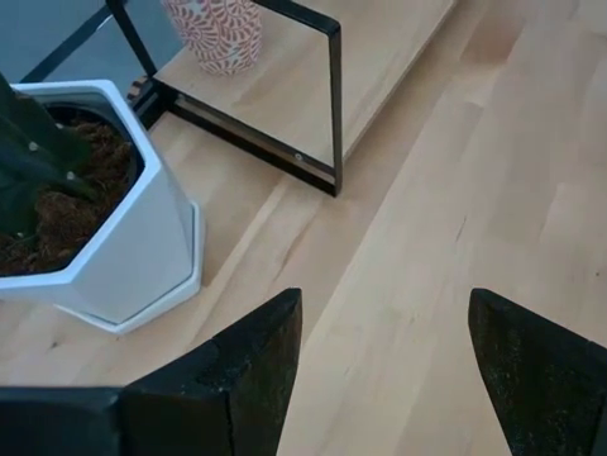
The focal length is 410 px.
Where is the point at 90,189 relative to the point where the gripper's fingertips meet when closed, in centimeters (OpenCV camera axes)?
(-14.0, -4.2, 13.4)

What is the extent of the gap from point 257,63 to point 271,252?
0.592ft

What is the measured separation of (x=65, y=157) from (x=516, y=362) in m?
0.236

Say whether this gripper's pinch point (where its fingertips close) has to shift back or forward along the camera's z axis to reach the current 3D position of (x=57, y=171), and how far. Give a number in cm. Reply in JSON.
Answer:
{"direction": "forward", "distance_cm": 11.6}

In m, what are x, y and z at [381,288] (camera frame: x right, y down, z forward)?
(0.065, 0.050, 0.338)

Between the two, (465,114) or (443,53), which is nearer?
(465,114)

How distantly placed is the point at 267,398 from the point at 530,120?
428 millimetres

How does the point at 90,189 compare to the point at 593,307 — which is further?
the point at 593,307

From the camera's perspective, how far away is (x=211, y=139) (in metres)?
0.418

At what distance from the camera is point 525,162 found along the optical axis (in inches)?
14.97

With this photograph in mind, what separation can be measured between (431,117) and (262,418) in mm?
394

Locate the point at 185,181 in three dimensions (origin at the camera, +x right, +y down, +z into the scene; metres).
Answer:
(-0.110, -0.043, 0.399)

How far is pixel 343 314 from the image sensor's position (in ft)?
1.086

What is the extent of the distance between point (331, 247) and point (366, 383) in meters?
0.115

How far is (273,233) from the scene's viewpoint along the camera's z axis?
1.206 feet

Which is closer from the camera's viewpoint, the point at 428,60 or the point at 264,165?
the point at 264,165

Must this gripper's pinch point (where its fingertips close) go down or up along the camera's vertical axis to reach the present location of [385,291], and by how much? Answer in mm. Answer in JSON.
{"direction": "down", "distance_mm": 33}

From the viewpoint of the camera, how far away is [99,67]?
1654mm

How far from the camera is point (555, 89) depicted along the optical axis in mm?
417

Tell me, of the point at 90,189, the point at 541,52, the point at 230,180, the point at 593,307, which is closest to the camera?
the point at 90,189

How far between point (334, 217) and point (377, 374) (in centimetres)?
13.9

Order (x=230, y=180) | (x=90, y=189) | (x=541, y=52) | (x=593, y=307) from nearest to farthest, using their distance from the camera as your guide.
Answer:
(x=90, y=189), (x=593, y=307), (x=230, y=180), (x=541, y=52)

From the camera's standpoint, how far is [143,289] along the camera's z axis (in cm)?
29.5

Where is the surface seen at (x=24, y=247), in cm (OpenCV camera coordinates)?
(-15.1, 1.1, 23.8)

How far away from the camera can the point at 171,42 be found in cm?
41.8

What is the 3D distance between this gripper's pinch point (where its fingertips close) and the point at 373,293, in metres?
0.235

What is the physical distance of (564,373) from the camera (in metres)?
0.061
